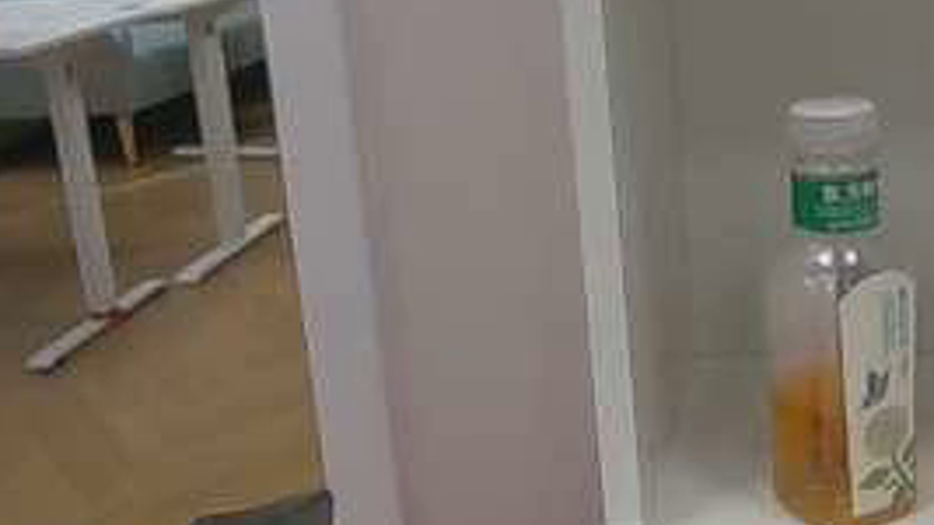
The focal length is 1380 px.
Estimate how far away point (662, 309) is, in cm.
73.3
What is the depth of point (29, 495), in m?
2.428
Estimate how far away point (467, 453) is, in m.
0.919
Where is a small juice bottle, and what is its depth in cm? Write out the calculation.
Pixel: (841, 313)
Endpoints: (767, 318), (910, 312)
Apparent span = sqrt((910 - 767)^2 + (318 - 312)^2) = 143 px
True span ≈ 6.5 cm
Distance from the camera = focal length * true span / apparent span = 1380 * 6.5 / 143 = 62.7 cm
